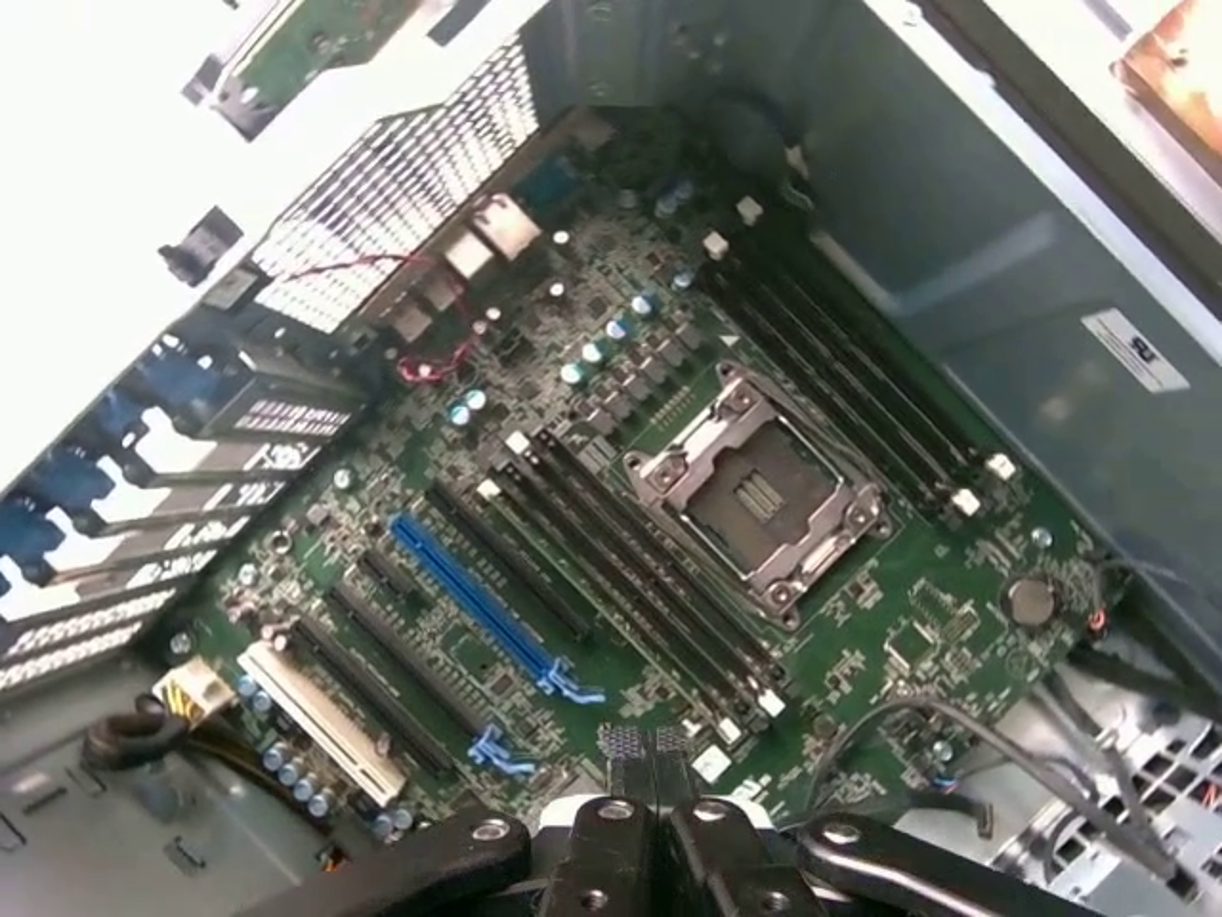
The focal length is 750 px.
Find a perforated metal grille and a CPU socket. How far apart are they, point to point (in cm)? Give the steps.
Perforated metal grille: pixel (417, 163), depth: about 23.5 cm
CPU socket: pixel (757, 486), depth: about 32.4 cm
Difference in the image plane: about 16.2 cm
Depth difference = 32.4 - 23.5 = 8.9 cm
Distance = sqrt(difference in the image plane^2 + depth difference^2) = sqrt(16.2^2 + 8.9^2) = 18.5 cm
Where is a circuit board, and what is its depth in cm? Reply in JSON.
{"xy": [503, 463], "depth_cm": 30.6}
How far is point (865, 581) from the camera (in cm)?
32.6
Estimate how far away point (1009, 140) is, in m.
0.176
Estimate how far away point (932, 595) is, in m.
0.326
